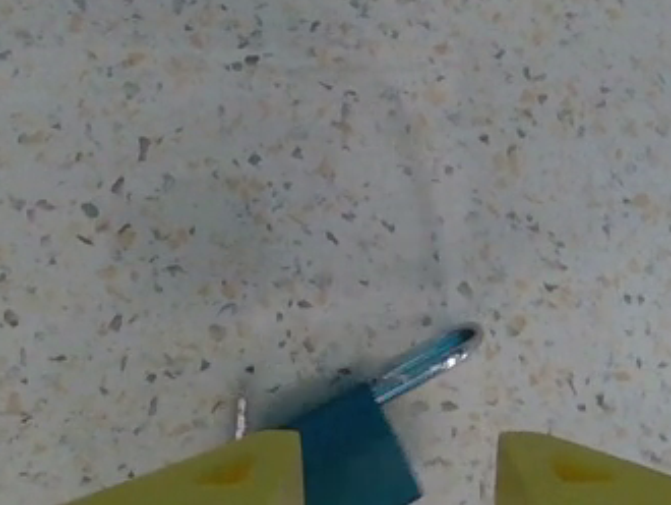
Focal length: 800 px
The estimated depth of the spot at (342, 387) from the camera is 166 millimetres.
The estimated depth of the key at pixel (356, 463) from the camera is 157 millimetres.
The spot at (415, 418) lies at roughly 169 millimetres from the camera.
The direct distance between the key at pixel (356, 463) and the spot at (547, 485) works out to 83 millimetres.
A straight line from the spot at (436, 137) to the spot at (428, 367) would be 48 millimetres long.
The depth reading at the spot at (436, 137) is 168 millimetres.
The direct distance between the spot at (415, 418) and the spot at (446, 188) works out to 48 millimetres.
